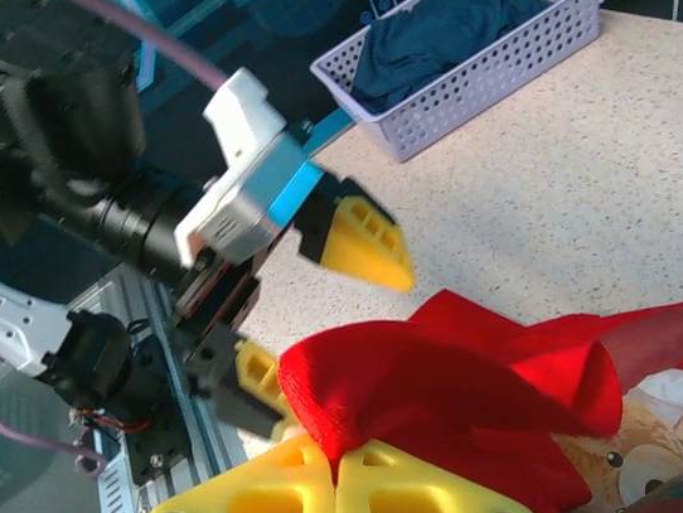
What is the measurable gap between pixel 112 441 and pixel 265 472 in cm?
58.0

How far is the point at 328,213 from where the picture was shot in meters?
0.27

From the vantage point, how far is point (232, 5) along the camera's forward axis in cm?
69.6

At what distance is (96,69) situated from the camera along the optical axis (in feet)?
0.63

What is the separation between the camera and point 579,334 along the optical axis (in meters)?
0.37

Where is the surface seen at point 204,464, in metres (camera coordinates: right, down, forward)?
(-0.140, 0.213, 0.492)

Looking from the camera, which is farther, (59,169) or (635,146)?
(635,146)

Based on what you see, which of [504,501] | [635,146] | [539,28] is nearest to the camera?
[504,501]

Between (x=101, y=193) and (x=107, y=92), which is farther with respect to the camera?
(x=101, y=193)

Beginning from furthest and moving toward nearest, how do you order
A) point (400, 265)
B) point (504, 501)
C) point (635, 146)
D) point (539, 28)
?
point (539, 28)
point (635, 146)
point (400, 265)
point (504, 501)

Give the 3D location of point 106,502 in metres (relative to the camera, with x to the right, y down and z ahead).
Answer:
(-0.253, 0.265, 0.510)

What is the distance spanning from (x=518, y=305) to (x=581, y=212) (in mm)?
122

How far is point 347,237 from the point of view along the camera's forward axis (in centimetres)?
27.8

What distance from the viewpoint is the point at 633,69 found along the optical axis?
0.59 m

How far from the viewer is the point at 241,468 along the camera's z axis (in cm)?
7.4

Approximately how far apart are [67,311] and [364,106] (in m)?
0.50

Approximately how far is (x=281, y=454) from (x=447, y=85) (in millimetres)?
599

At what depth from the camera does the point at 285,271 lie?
626 millimetres

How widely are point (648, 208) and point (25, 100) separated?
0.50 meters

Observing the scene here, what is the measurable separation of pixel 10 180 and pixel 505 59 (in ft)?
1.86

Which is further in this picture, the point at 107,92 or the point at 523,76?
the point at 523,76

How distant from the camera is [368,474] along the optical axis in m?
0.07

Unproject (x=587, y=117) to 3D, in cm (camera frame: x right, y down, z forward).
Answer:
(28.2, -15.9, 57.5)
